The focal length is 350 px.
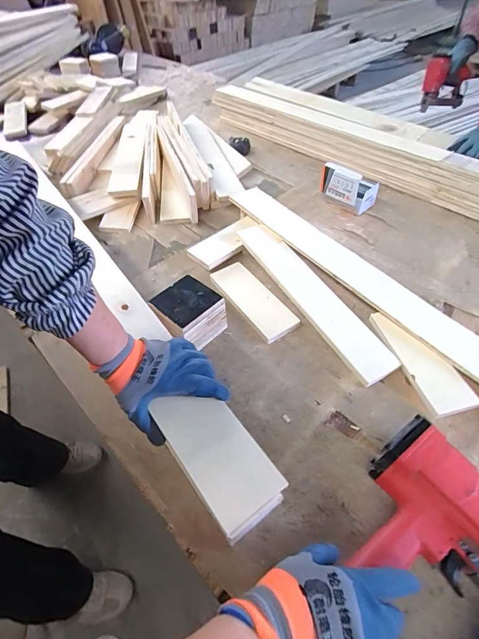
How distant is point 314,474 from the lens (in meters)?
0.460

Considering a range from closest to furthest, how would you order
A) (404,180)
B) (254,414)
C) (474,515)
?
(474,515)
(254,414)
(404,180)

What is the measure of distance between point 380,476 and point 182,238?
0.628m

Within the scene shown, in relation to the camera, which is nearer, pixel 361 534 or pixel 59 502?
pixel 361 534

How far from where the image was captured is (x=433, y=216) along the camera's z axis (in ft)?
2.703

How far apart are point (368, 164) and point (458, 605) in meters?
0.902

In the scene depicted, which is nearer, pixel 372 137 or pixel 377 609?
pixel 377 609

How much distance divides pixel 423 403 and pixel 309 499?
0.216m

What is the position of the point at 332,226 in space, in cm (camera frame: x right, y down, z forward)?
(21.5, -21.5, 81.5)

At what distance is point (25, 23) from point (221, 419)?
257.7cm

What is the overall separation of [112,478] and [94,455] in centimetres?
9.6

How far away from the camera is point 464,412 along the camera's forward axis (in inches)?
19.81

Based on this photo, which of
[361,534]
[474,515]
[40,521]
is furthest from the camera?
[40,521]

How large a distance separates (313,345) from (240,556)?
32.5 centimetres

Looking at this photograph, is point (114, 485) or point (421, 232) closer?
point (421, 232)

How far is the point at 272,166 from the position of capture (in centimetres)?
102.7

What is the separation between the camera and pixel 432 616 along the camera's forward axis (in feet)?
1.192

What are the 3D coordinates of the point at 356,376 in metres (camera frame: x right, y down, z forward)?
(0.182, 0.088, 0.550)

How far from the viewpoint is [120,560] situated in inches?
36.65

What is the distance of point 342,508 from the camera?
0.433m

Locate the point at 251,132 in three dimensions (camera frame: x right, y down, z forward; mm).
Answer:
(38, -619, 1175)

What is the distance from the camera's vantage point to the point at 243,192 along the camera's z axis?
2.808 feet

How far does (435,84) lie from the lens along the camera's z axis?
3.229ft
